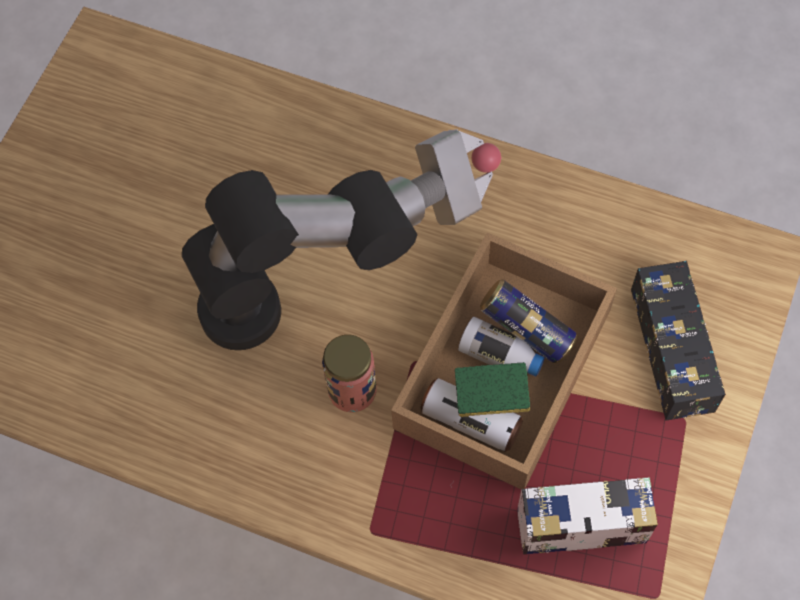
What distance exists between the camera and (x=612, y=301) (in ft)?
5.94

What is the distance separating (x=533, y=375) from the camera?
70.19 inches

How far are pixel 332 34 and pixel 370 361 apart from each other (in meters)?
1.43

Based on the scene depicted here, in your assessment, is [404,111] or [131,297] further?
[404,111]

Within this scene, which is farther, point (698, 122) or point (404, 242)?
point (698, 122)

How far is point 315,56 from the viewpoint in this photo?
9.571ft

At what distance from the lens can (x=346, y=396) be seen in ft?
5.68

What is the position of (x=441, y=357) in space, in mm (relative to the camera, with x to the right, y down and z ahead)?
(59, 82, 1823)

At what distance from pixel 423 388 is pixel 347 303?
6.83 inches

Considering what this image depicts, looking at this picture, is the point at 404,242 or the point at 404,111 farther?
the point at 404,111

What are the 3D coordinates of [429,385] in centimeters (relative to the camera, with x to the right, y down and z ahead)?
(4.0, 11.7, 175.4)

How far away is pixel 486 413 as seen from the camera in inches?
67.68

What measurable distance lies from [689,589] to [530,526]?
0.24 meters

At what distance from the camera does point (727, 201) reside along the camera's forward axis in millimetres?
2734

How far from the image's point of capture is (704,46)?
9.527 ft

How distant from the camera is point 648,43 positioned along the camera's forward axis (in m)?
2.91

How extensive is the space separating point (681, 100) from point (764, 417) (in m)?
0.75
